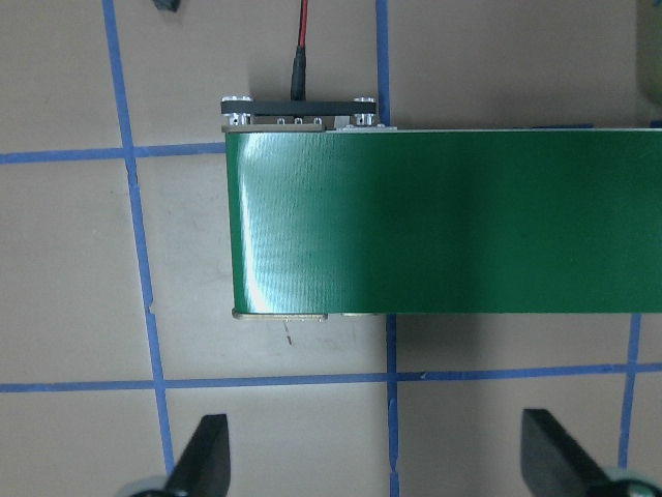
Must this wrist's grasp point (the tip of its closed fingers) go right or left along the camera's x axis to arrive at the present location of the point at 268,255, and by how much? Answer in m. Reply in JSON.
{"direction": "left", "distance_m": 0.066}

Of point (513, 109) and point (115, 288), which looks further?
point (115, 288)

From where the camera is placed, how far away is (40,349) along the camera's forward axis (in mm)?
495

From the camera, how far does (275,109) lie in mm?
379

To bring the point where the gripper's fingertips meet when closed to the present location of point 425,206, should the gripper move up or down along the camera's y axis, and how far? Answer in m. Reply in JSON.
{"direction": "up", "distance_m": 0.093}

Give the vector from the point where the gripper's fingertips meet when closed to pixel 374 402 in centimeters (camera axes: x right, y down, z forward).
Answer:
(3.0, 10.0, 33.9)

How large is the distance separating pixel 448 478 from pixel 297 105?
415 millimetres

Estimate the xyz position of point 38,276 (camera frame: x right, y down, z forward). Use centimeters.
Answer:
(-29.5, 2.6, 47.8)

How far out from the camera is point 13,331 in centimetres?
49.2

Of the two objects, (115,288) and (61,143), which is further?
(115,288)

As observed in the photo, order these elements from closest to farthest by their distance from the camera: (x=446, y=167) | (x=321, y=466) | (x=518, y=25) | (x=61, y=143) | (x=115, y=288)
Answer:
(x=446, y=167)
(x=518, y=25)
(x=61, y=143)
(x=115, y=288)
(x=321, y=466)

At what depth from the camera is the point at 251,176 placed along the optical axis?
15.02 inches

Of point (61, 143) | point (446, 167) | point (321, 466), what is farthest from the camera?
point (321, 466)

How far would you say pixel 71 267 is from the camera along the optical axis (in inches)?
18.72

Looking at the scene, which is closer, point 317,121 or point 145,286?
point 317,121

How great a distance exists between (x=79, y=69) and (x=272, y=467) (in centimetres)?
44.0

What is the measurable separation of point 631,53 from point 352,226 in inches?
11.59

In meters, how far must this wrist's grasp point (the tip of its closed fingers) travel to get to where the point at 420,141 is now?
0.26

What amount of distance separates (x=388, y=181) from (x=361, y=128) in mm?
46

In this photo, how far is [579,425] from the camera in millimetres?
499

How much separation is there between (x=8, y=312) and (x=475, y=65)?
51.4cm

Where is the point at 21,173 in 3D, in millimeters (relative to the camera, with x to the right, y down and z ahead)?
(-298, -74, 457)

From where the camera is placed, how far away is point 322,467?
51.8 cm

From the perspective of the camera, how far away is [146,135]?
44.7cm

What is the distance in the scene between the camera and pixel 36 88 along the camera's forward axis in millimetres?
440

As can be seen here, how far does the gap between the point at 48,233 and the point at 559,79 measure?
501 mm

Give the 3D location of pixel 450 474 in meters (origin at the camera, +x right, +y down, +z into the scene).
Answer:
(0.125, 0.241, 0.515)
